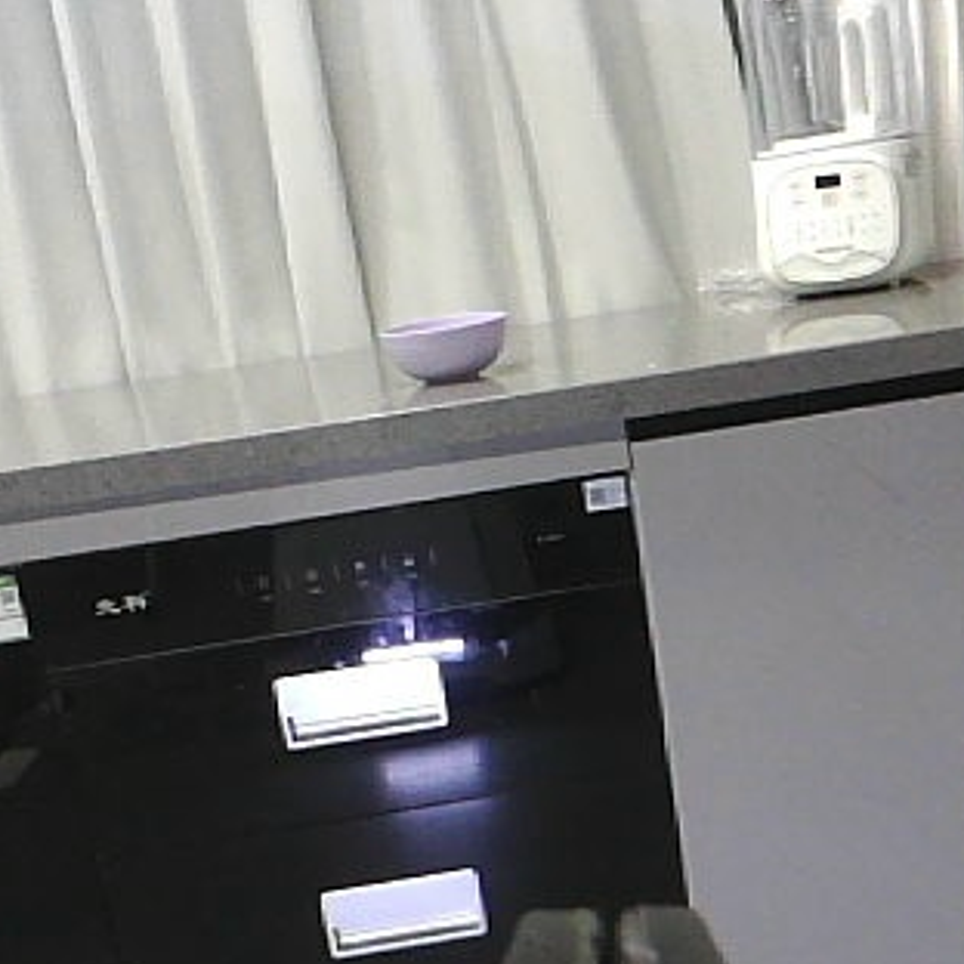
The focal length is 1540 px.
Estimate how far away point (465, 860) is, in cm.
157.6
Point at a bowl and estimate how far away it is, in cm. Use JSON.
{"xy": [446, 347], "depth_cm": 151.3}
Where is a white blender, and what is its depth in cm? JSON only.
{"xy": [832, 26], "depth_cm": 185.8}
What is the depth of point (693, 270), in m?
2.040
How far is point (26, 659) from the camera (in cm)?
147.7
